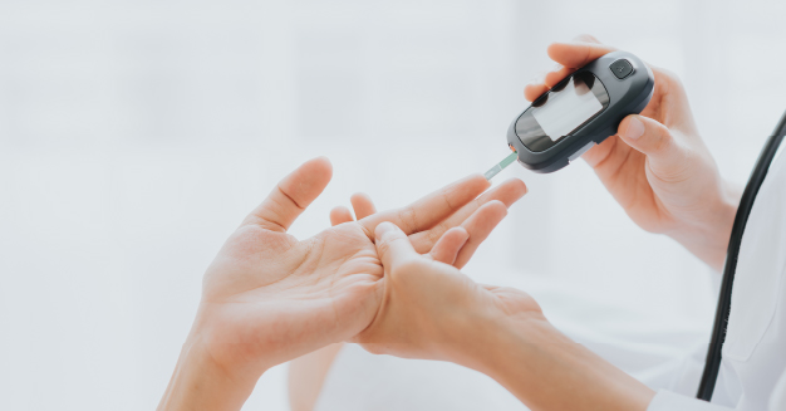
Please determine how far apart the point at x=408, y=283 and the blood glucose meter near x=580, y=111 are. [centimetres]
14.1 cm

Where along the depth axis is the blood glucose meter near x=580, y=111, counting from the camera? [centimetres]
40.4 cm

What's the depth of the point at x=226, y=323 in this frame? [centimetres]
35.9 cm

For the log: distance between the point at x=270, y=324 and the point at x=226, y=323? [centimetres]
2.4 cm

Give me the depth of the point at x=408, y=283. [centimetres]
34.4 cm

